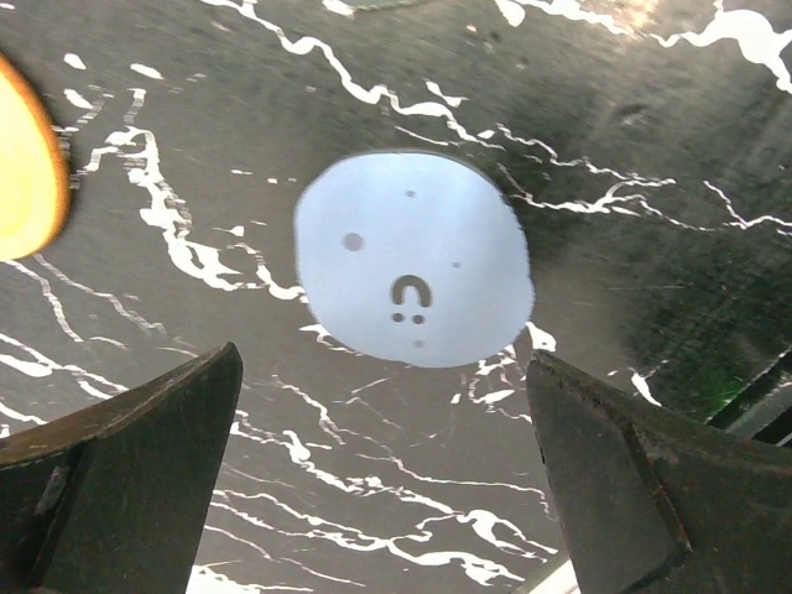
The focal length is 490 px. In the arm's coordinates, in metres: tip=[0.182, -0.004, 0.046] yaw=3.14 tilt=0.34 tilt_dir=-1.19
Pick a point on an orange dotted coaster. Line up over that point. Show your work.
Orange dotted coaster: at (34, 173)
Spot straight below the gripper: (395, 299)
Gap right in the picture ≈ -0.126 m
Gap up in the picture ≈ 0.044 m
Picture right, in the arm's axes = (cos(yaw), sin(yaw)) = (cos(3.14), sin(3.14)) = (-1.000, 0.002)
Picture up, in the arm's axes = (-sin(yaw), cos(yaw)) = (-0.002, -1.000)
Move = gap right × picture right + gap up × picture up = -0.126 × (-1.000, 0.002) + 0.044 × (-0.002, -1.000) = (0.126, -0.044) m
Goal = tip + move = (0.182, -0.004) + (0.126, -0.044) = (0.308, -0.048) m
Distance to move = √(0.126² + (-0.044)²) = 0.133 m
Already lined up (within 0.02 m)? 0.133 ≥ 0.02, so no
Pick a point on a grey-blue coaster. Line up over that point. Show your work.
Grey-blue coaster: at (413, 269)
Spot straight below the gripper: (395, 299)
Gap right in the picture ≈ 0.007 m
Gap up in the picture ≈ 0.013 m
Picture right, in the arm's axes = (cos(yaw), sin(yaw)) = (cos(3.14), sin(3.14)) = (-1.000, 0.002)
Picture up, in the arm's axes = (-sin(yaw), cos(yaw)) = (-0.002, -1.000)
Move = gap right × picture right + gap up × picture up = 0.007 × (-1.000, 0.002) + 0.013 × (-0.002, -1.000) = (-0.007, -0.013) m
Goal = tip + move = (0.182, -0.004) + (-0.007, -0.013) = (0.175, -0.017) m
Distance to move = √((-0.007)² + (-0.013)²) = 0.015 m
Already lined up (within 0.02 m)? 0.015 < 0.02, so yes
